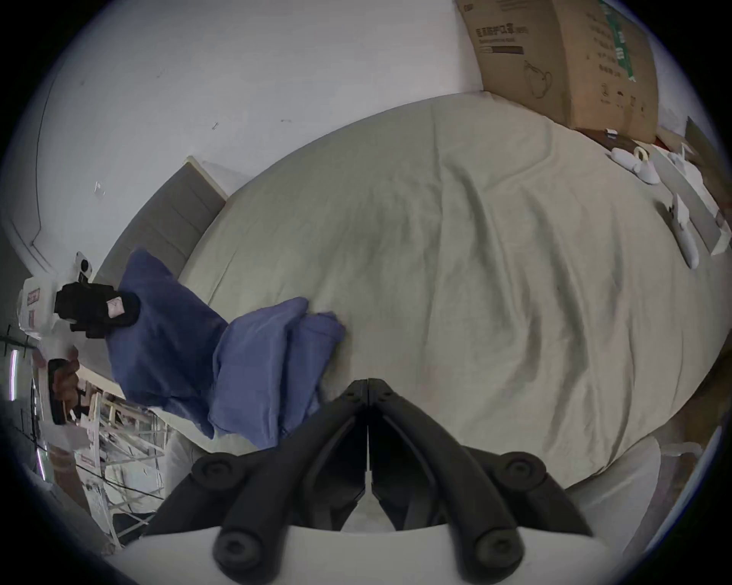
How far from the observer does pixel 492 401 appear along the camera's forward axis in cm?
14.0

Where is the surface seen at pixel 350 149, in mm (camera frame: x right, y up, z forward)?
(-46, 422, 547)

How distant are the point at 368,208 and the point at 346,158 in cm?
28.7

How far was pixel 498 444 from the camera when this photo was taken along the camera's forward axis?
0.119 metres

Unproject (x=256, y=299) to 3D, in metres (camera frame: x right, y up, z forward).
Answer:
(-0.183, -0.011, 0.335)

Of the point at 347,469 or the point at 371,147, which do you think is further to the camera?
the point at 371,147

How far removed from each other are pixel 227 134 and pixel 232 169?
0.222m

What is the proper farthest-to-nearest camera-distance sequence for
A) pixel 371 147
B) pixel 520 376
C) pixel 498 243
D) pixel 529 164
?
1. pixel 371 147
2. pixel 529 164
3. pixel 498 243
4. pixel 520 376

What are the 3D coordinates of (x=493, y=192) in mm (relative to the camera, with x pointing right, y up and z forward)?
(178, 139, 247)

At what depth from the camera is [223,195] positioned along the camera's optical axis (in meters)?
1.043

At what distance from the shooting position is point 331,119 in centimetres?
78.7

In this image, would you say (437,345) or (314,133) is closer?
(437,345)

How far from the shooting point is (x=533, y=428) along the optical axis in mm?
113

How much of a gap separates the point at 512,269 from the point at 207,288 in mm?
621

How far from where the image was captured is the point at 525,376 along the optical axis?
13.7 centimetres

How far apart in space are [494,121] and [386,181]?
370 mm

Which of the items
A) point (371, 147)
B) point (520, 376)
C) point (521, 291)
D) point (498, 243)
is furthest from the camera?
point (371, 147)

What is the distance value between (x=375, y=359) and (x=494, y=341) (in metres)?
0.111

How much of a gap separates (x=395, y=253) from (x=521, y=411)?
0.215 metres

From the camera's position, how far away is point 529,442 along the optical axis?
0.354 feet

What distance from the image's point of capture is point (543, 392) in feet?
0.405

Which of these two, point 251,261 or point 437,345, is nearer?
point 437,345

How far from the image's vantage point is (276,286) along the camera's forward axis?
1.077 ft
